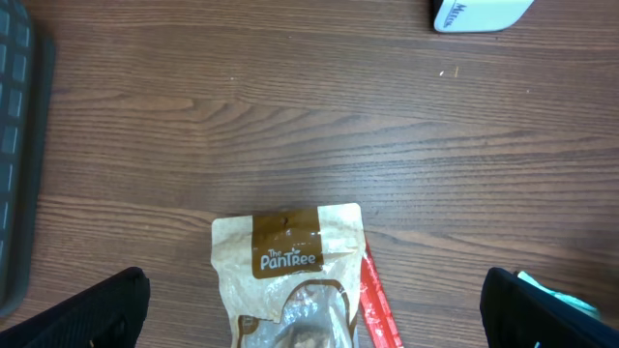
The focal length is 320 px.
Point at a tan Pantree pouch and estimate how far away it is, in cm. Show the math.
Position in the image: (286, 255)
Edges: (219, 275), (359, 275)
Span in pixels = 359 − 219 = 140 px
Actual span ≈ 14.2 cm
Depth = focal length × actual span ÷ span in pixels = 320 × 14.2 ÷ 140 = 32.5 cm
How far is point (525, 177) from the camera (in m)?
0.333
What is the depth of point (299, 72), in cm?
35.2
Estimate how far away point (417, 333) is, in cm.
32.2
